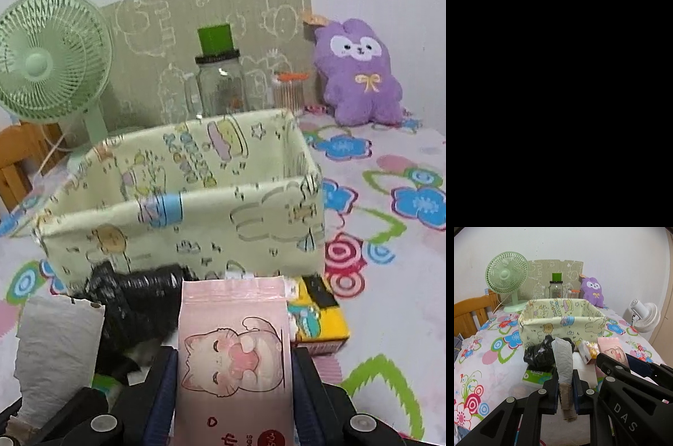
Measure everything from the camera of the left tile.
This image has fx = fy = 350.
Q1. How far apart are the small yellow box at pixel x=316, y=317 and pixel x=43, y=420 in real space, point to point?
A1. About 6.0 inches.

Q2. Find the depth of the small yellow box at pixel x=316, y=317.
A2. About 7.5 inches.

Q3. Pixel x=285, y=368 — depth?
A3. About 4.0 inches.

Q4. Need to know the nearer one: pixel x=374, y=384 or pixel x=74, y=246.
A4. Pixel x=374, y=384.

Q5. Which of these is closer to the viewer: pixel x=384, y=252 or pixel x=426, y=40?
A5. Pixel x=384, y=252.

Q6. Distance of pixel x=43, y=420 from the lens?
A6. About 3.9 inches.

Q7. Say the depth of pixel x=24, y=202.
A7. About 20.8 inches.

